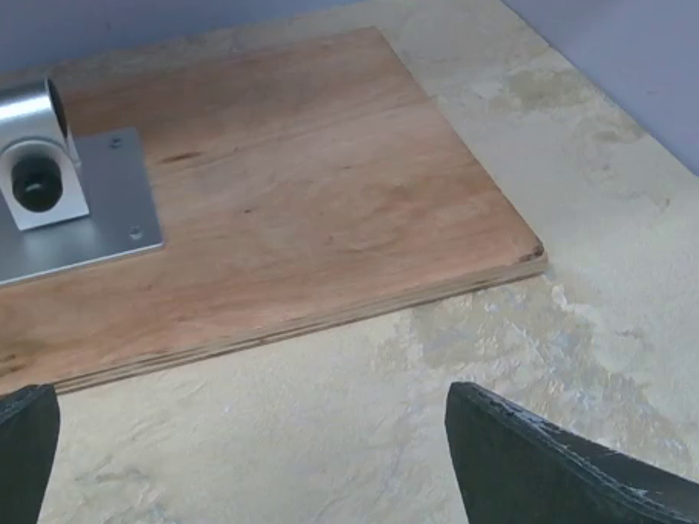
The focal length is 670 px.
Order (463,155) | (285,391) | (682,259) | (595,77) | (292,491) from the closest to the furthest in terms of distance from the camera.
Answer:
(292,491), (285,391), (682,259), (463,155), (595,77)

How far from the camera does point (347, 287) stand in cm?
30.4

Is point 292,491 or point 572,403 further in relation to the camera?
point 572,403

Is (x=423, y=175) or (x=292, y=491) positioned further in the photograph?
(x=423, y=175)

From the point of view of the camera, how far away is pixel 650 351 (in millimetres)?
300

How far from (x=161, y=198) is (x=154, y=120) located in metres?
0.072

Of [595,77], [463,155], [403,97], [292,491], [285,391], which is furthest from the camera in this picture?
[595,77]

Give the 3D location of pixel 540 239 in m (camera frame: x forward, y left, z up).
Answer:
(0.343, -0.092, 0.011)

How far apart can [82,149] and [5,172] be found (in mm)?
79

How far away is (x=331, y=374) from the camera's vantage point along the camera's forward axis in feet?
0.930

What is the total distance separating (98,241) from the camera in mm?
310

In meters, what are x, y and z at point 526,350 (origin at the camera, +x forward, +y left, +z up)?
(0.297, -0.074, -0.038)

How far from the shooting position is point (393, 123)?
385mm

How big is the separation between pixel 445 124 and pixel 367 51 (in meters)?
0.089

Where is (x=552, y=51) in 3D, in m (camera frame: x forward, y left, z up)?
(0.459, -0.129, 0.137)

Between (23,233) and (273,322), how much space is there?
0.135 meters

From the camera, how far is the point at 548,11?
0.458 metres

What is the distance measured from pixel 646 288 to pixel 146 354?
0.228 m

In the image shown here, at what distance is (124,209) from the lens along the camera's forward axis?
32.4 centimetres

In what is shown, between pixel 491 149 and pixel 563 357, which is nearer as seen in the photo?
pixel 563 357

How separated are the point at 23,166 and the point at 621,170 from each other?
30.6cm

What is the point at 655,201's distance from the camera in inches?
14.36

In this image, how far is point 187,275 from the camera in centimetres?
30.3
